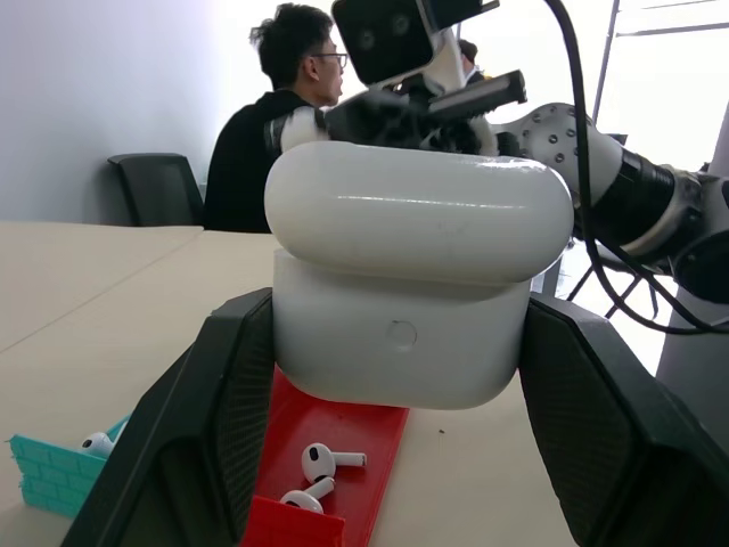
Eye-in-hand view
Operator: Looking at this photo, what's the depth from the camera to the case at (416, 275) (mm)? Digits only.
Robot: 80
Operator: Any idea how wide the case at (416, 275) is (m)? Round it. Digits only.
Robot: 0.05
